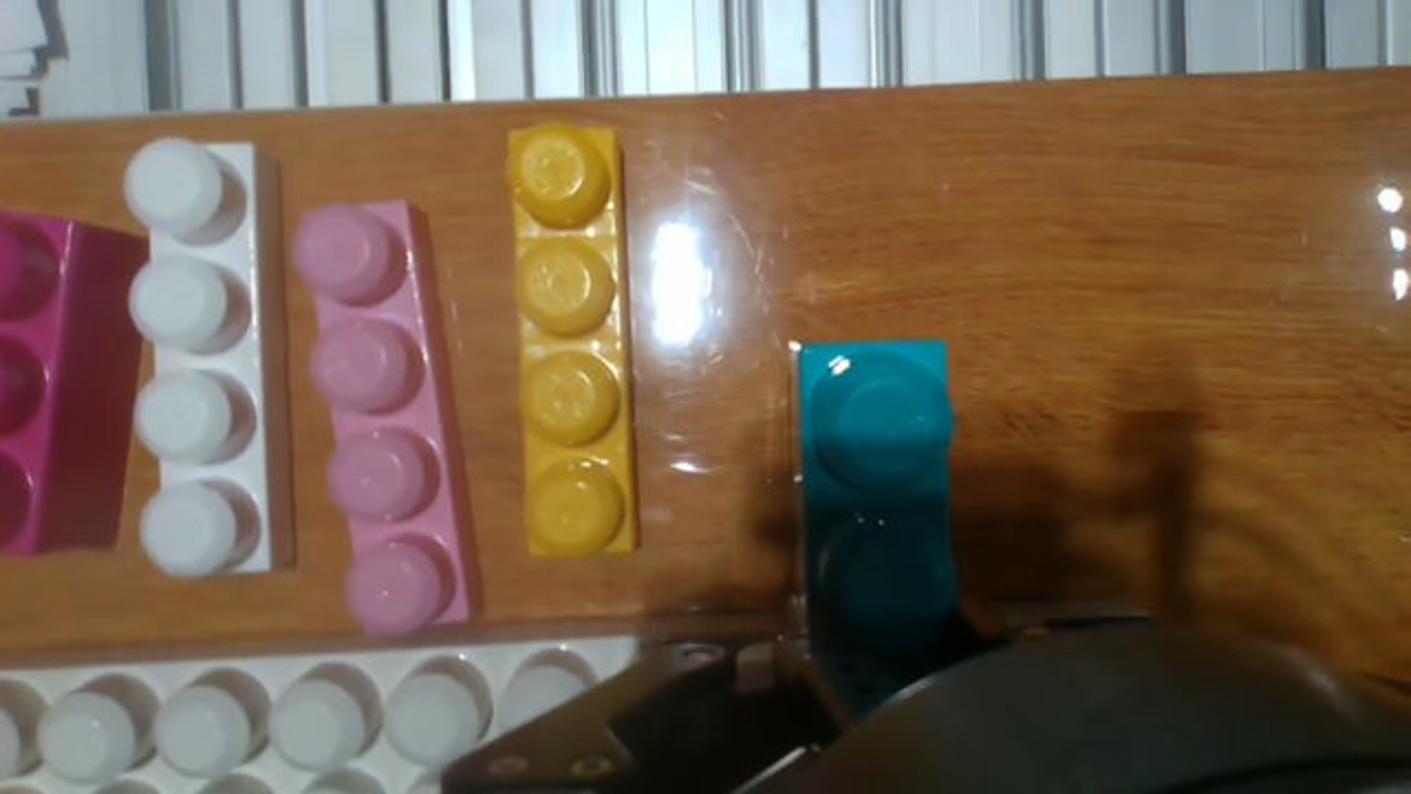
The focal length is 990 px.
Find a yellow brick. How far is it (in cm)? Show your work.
Pixel: (565, 162)
Opposite edges: (562, 123), (584, 555)
Span in the image = √((584 − 562)² + (555 − 123)²) = 433 px
Physical span ≈ 12.0 cm
Distance from the camera = focal length × physical span ÷ span in the image = 990 × 12.0 ÷ 433 = 27.4 cm
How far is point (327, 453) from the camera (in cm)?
31.3
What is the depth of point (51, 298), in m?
0.273
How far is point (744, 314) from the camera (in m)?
0.312
